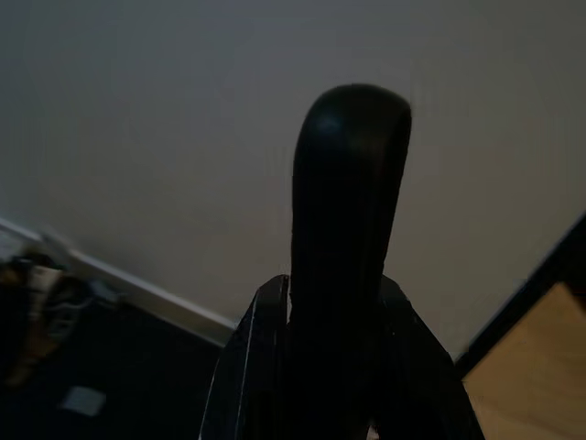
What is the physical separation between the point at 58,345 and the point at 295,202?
2.963 ft

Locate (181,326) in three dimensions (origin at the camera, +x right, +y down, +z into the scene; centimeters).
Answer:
(-24.8, 25.6, 83.9)

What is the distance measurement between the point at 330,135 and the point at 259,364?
1.62 inches

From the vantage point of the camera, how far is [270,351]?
6.7 centimetres

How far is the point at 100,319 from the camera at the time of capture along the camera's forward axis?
828 mm

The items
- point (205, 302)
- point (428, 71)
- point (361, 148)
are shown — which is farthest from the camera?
point (205, 302)

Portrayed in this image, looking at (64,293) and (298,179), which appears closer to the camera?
(298,179)

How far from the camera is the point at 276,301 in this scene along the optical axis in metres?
0.08

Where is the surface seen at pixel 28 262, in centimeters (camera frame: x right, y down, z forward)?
(-57.7, 11.0, 81.9)

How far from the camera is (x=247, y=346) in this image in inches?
2.71

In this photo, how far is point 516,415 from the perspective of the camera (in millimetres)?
840

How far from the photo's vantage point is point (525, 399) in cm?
83.9

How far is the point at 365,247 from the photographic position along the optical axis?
64 mm

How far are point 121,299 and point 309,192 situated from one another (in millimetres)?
903

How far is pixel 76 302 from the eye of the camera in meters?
0.83

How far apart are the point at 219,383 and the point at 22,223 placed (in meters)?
1.00

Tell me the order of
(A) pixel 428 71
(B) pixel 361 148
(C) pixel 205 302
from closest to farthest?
(B) pixel 361 148
(A) pixel 428 71
(C) pixel 205 302

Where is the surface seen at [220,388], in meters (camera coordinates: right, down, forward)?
(-0.012, 0.030, 0.063)

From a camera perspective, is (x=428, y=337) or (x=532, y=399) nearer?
(x=428, y=337)

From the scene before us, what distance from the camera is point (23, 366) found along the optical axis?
2.423 feet

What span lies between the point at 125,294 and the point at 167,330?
126 mm

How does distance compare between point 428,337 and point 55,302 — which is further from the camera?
point 55,302
